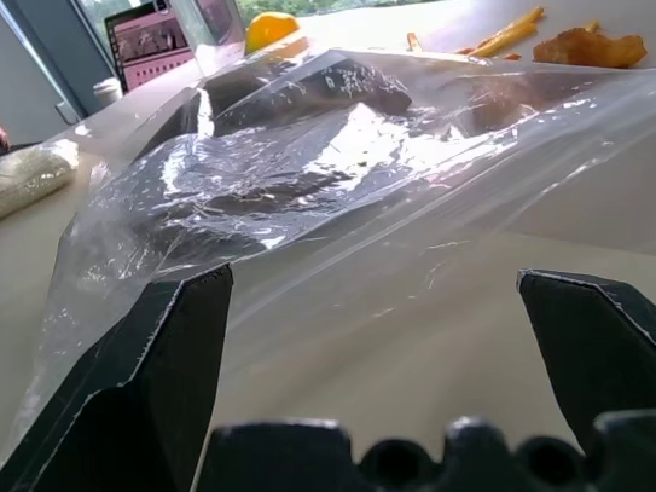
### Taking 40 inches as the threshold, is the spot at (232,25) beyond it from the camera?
Nope

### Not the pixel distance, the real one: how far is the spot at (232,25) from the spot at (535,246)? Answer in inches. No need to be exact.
17 inches

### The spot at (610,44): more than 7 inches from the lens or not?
Yep

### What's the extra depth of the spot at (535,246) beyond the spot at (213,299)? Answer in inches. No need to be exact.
3 inches

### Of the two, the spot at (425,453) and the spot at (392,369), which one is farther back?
The spot at (392,369)

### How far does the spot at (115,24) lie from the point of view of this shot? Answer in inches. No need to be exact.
34 inches

